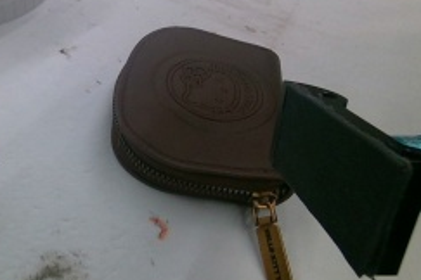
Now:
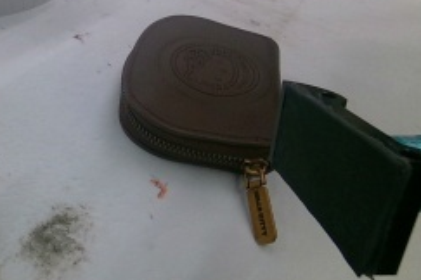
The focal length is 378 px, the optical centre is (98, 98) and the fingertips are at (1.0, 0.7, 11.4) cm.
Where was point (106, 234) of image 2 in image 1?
out of view
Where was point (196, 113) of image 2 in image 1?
[197, 142]
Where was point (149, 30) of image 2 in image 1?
[142, 44]
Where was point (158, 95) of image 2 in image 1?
[154, 121]
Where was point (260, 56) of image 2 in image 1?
[262, 71]
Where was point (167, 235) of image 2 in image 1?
out of view
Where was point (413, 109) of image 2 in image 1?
out of view
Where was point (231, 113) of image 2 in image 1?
[235, 141]
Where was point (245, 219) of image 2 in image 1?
[256, 261]
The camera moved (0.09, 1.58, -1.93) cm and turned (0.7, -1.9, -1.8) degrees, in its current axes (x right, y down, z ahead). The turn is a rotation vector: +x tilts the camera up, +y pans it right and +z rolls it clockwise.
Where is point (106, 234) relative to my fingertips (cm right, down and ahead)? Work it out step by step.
Match in image 1: out of view, so can't triangulate
Depth by eye ≈ 16.2 cm
Right of the camera = (x - centre x) × depth / focal length = (106 - 98) × 16.2 / 378 = 0.3 cm
Down from the camera = (y - centre y) × depth / focal length = (234 - 98) × 16.2 / 378 = 5.8 cm
Offset = (right, down, depth) - fingertips = (0.3, 5.8, 16.2) - (1.0, 0.7, 11.4) = (-0.7, 5.1, 4.8) cm
Between the fingers? no
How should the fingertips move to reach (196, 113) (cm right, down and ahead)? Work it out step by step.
Match in image 1: (197, 142)
Lens distortion: small
With the camera's turn undone = (197, 142) rotated by (-0.7, 1.9, 1.8) degrees = (209, 150)
Disparity in y = 150 - 113 = 37 px
Pixels from centre = 150 - 98 = 52 px
Depth = (focal length × move down - pixels from centre × move ahead) / disparity = (378 × 1.58 - 52 × (-1.93)) / 37 = (597.24 - (-100.36)) / 37 = 697.6 / 37 = 18.9 cm
Right of the camera = (x - centre x) × depth / focal length = (196 - 98) × 18.9 / 378 = 4.9 cm
Down from the camera = (y - centre y) × depth / focal length = (113 - 98) × 18.9 / 378 = 0.8 cm
Offset = (right, down, depth) - fingertips = (4.9, 0.8, 18.9) - (1.0, 0.7, 11.4) = (3.9, 0.1, 7.5) cm
Between the fingers? no
